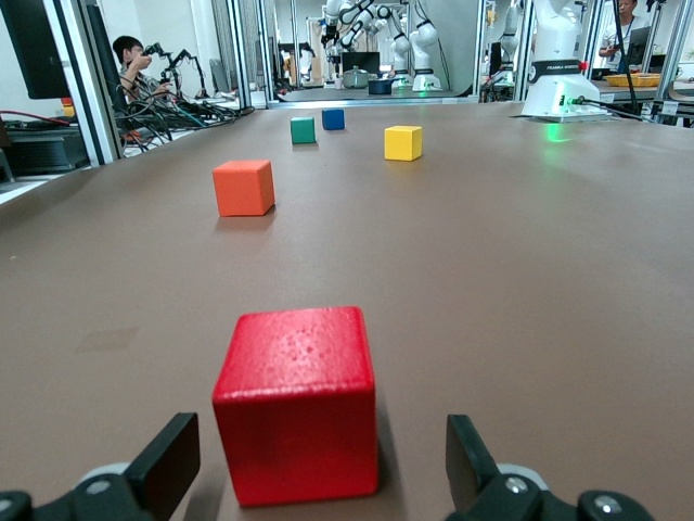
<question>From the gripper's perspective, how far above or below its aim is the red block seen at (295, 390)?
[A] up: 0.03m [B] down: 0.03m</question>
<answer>A</answer>
